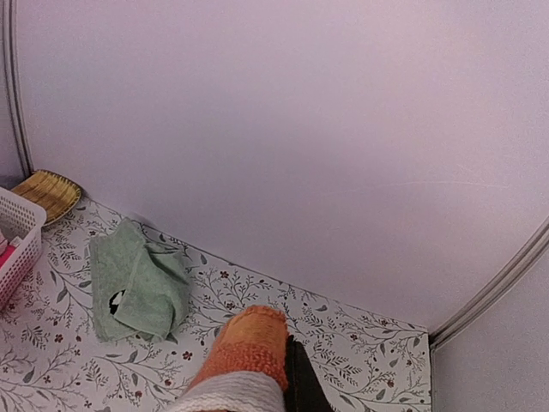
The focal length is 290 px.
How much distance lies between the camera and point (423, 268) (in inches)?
19.82

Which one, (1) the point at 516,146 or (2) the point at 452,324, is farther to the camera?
(2) the point at 452,324

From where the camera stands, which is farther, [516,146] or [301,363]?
[516,146]

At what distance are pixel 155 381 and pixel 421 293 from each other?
53.2 cm

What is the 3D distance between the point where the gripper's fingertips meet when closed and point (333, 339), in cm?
50.1

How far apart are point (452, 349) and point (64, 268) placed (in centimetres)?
85.7

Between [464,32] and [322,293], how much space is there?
547 mm

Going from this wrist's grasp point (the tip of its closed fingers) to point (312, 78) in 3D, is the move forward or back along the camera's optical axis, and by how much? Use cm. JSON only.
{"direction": "forward", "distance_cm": 28.0}

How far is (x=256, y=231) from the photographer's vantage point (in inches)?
21.72

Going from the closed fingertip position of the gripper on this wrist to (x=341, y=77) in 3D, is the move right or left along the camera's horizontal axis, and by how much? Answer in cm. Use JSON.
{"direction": "right", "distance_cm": 8.7}

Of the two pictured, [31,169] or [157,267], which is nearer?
[157,267]

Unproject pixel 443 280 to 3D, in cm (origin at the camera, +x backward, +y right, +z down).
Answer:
(-50.8, 33.8, 15.4)

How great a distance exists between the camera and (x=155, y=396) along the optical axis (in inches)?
14.36

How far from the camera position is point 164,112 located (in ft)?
1.50

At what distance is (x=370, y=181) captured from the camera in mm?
437

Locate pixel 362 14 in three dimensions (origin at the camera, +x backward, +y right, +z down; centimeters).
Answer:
(-30.6, 11.0, -24.0)

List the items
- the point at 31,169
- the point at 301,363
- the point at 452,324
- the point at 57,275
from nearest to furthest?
1. the point at 301,363
2. the point at 57,275
3. the point at 452,324
4. the point at 31,169

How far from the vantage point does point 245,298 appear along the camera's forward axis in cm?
55.9

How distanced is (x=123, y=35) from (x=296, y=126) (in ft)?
1.09

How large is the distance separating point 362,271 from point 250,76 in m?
0.41

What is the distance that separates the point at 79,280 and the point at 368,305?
23.85 inches

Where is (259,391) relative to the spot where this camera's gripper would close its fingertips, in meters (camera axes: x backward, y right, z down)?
(0.031, -0.005, -0.006)

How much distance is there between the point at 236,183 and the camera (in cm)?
50.1

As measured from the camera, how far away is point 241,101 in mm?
417

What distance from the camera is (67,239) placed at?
1.732 ft

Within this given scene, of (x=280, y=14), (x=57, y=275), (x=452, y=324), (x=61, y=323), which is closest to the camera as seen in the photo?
(x=280, y=14)

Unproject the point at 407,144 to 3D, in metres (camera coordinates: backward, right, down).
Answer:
(-0.388, 0.191, -0.086)
